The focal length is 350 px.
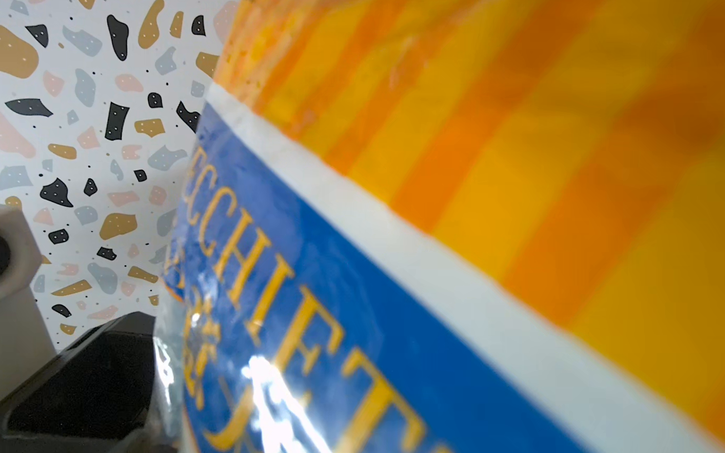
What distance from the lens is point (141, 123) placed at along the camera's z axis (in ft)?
1.711

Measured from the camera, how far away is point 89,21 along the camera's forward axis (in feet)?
1.483

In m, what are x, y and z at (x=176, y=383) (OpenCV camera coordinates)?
(-0.055, 0.043, 0.097)

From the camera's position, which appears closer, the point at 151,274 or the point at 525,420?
the point at 525,420

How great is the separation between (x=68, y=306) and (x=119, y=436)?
56.7 cm

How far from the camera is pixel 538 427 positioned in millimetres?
74

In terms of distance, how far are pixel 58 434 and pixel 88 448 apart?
0.050 m

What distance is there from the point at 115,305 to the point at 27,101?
334 millimetres

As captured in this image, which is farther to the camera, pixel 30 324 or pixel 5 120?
pixel 5 120

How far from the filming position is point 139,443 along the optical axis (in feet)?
0.264

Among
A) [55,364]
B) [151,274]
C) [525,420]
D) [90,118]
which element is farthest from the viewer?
[151,274]

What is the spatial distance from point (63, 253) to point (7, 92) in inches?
9.14

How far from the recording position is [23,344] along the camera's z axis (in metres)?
0.141

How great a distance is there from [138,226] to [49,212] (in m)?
0.124

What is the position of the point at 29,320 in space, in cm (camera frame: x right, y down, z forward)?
(-15.0, 4.0, 14.4)

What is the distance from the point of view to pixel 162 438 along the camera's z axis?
0.335 ft

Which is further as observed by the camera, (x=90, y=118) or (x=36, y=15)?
(x=90, y=118)

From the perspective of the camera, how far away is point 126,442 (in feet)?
0.256

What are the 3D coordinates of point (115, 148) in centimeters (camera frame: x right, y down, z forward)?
(-38.2, -11.2, 51.8)

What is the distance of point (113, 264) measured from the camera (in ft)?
1.897

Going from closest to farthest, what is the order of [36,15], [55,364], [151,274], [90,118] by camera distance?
[55,364] < [36,15] < [90,118] < [151,274]

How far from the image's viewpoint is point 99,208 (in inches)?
21.14

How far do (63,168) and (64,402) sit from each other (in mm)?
505
